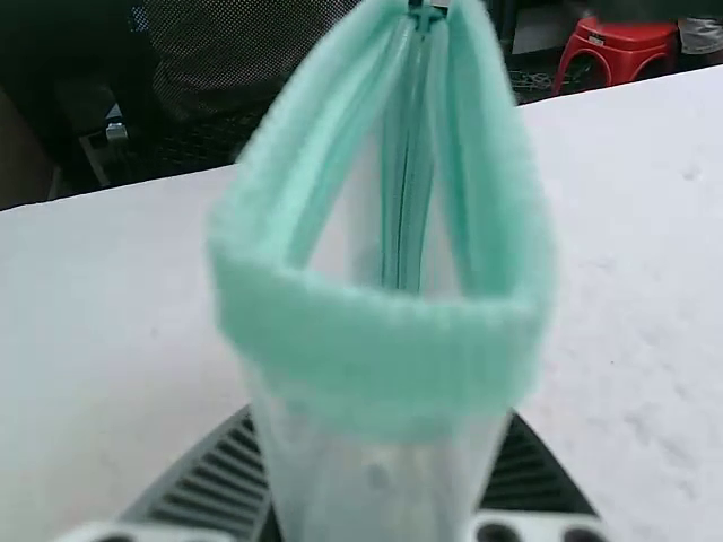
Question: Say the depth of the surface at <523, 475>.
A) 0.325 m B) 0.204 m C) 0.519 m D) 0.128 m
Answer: D)

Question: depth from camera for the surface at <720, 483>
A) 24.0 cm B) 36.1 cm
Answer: A)

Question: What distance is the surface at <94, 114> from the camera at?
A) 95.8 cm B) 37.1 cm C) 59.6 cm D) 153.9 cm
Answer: D)

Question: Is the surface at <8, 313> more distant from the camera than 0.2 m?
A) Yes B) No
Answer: A)

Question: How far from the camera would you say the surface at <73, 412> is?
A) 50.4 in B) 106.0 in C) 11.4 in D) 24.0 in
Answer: C)

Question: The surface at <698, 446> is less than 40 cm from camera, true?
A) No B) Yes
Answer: B)

